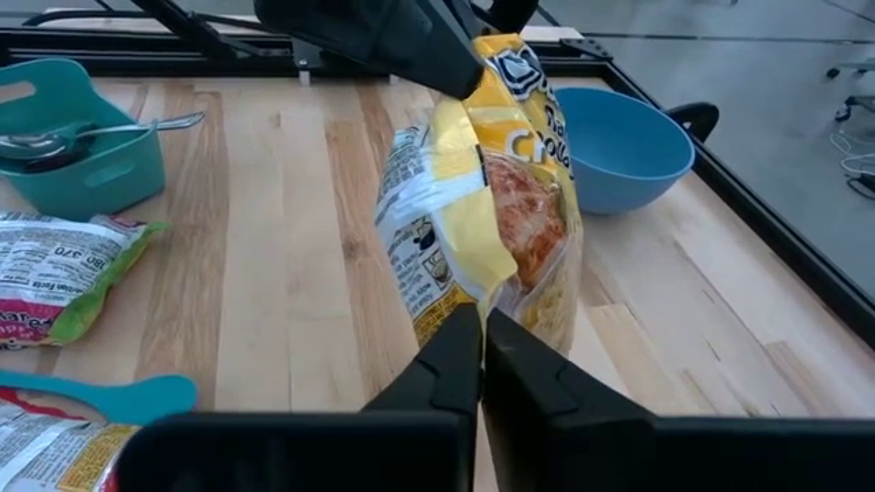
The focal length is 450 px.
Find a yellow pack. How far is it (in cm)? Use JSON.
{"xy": [479, 216], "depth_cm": 12.3}
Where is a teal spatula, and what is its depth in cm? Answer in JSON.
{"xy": [134, 403], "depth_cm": 24.7}
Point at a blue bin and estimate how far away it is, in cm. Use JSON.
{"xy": [630, 145], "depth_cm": 45.2}
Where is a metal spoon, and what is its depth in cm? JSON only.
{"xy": [37, 145], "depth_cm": 36.3}
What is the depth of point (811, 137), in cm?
258.4
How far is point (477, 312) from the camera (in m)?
0.098
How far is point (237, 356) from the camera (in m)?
0.285
